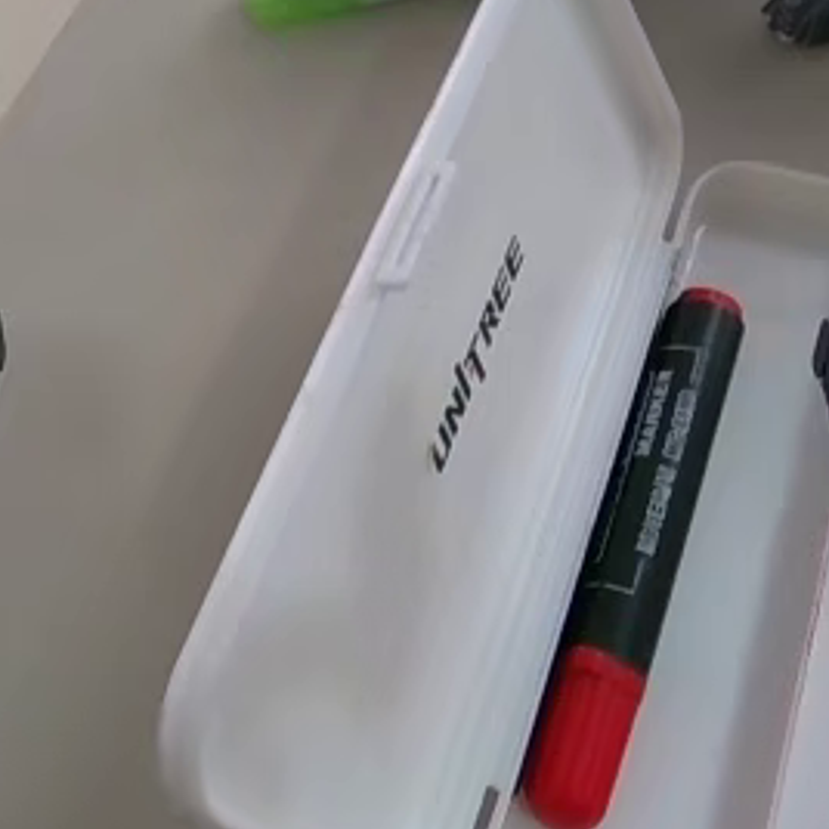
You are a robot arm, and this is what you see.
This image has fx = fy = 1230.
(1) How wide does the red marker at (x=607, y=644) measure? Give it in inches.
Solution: ~0.7 in
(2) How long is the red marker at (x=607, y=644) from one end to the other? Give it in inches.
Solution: ~4.7 in
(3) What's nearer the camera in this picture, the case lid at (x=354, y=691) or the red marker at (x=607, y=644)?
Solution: The case lid
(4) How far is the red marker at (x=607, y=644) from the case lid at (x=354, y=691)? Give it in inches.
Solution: ~2.6 in
